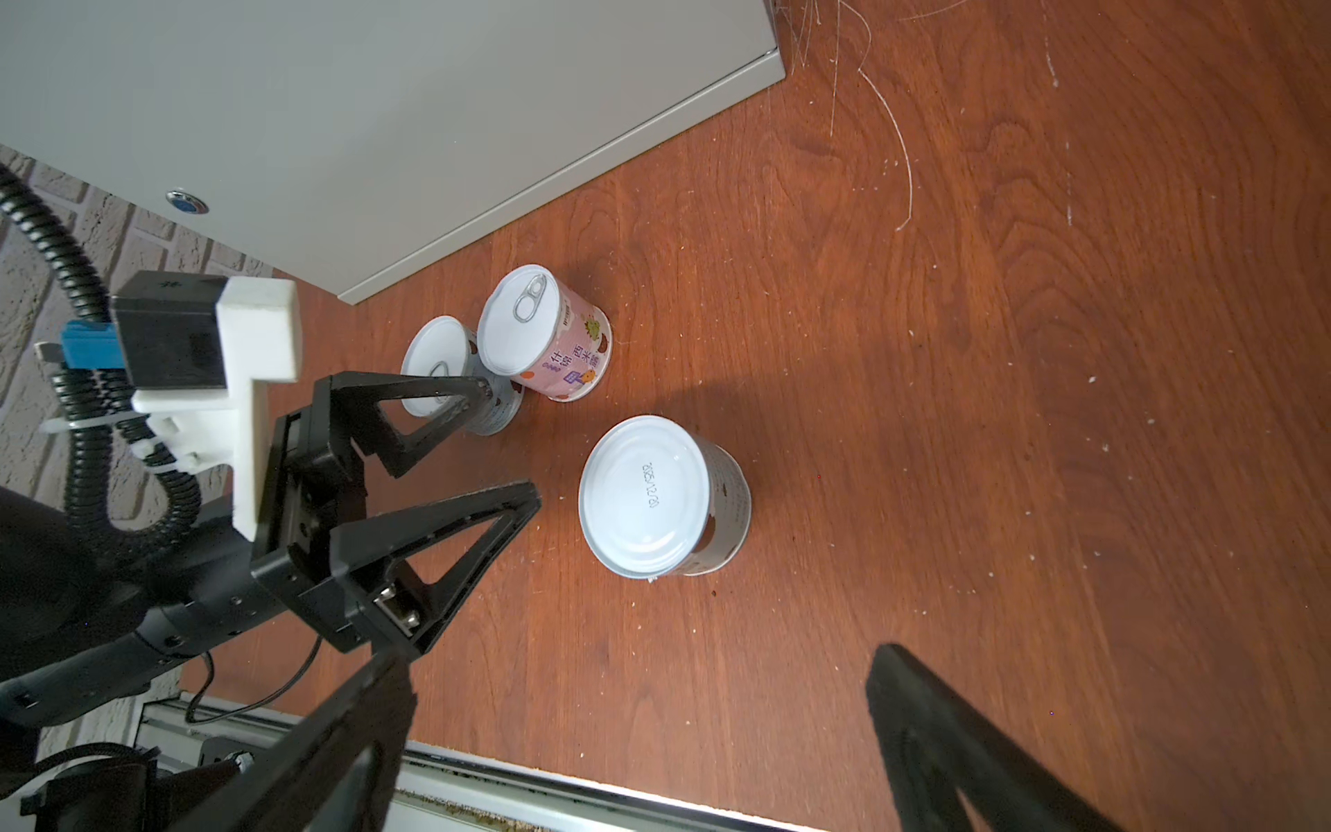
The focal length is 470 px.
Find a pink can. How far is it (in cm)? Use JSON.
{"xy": [543, 333], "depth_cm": 30.1}
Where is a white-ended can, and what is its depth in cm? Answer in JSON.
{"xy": [663, 492], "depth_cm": 22.9}
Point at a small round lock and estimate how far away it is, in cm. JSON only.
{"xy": [187, 203], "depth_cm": 41.6}
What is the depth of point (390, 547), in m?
0.17
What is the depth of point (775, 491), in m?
0.26
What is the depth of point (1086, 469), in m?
0.20
